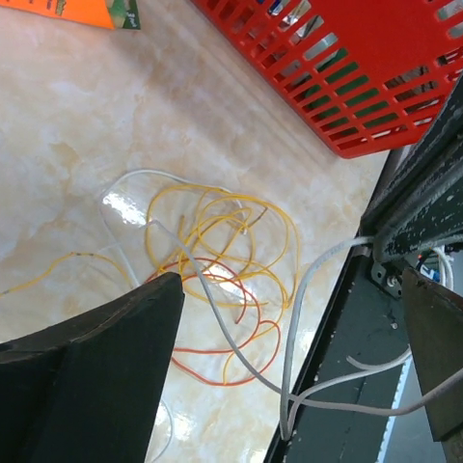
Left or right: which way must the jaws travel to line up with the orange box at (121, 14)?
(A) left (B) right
A
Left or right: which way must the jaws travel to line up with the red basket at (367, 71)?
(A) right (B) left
A
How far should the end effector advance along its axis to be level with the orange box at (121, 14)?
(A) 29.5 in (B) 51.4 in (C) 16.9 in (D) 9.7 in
D
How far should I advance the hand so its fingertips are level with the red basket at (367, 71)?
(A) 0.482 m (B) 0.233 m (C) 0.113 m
B
